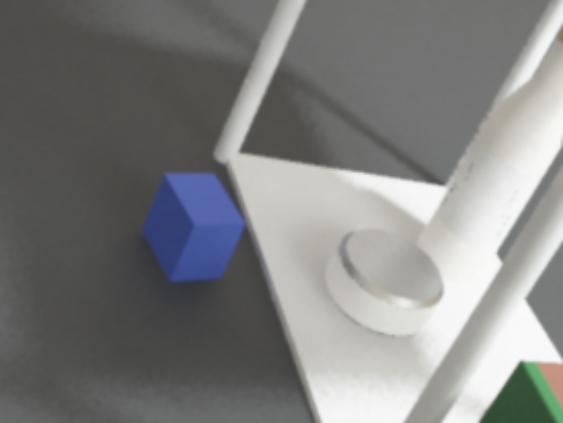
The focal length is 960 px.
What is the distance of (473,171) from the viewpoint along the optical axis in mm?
735

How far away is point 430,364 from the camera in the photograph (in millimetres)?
685

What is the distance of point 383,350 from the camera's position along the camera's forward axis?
26.71 inches

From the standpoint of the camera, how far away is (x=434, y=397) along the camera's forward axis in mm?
488

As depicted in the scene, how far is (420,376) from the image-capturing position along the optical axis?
670 millimetres

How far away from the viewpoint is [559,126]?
0.71 m

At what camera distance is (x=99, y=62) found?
0.86 meters
